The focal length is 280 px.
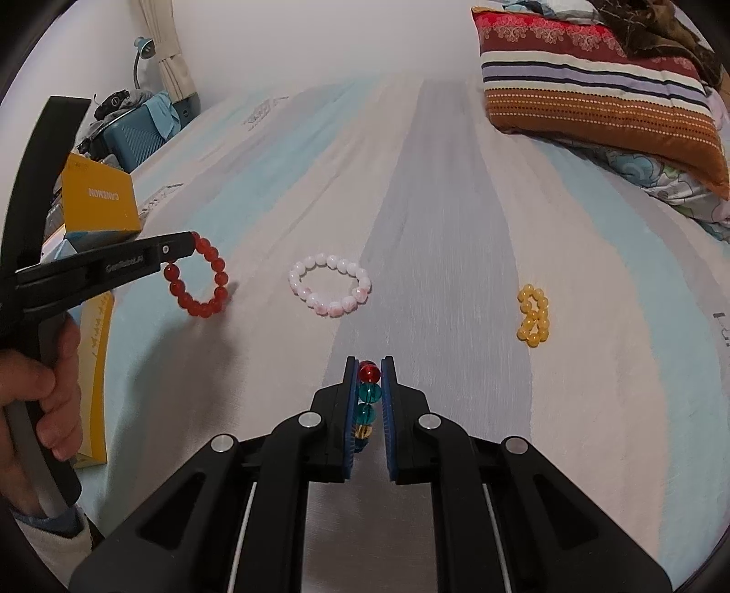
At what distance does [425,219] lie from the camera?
0.305 meters

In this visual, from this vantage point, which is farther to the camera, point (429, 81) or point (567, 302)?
point (429, 81)

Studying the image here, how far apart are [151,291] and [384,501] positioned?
13.15 inches

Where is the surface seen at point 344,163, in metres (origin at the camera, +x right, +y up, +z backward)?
(-0.047, 0.226, -0.433)

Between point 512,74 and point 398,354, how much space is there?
686mm

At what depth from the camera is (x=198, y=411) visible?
0.176 meters

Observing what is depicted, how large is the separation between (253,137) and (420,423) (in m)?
0.793

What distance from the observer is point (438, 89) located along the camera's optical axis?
0.710 m

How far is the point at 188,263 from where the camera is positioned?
29.0 centimetres

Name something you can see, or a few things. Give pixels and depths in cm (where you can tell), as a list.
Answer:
- striped bedsheet (438, 192): 34.6 cm
- red round-bead bracelet (199, 278)
- multicoloured glass-bead bracelet (367, 392)

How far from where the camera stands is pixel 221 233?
1.065 feet

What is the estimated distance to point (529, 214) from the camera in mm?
306

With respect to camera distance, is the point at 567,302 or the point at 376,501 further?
the point at 567,302

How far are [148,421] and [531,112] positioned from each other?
0.816 m

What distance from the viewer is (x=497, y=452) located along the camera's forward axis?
0.064m

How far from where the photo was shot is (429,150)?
1.484ft

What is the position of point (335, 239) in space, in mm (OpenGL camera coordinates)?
(-39, 61, -290)
